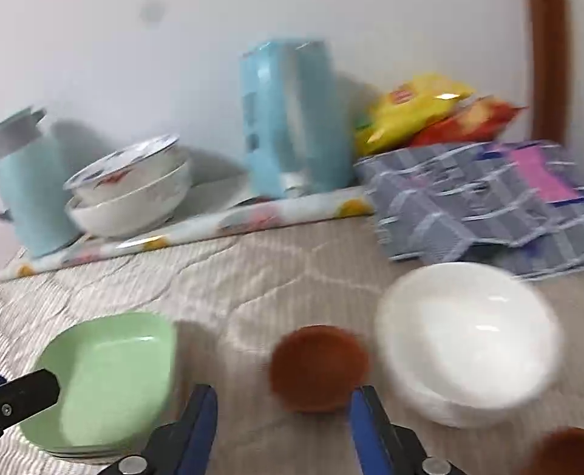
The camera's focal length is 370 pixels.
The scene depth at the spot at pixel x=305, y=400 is 0.23 meters.
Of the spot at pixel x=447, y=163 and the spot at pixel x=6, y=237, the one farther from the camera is the spot at pixel x=6, y=237.
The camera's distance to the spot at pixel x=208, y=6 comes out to 0.48 meters.
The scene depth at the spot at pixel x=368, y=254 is 0.38 meters.
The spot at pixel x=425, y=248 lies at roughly 0.31 meters from the camera.
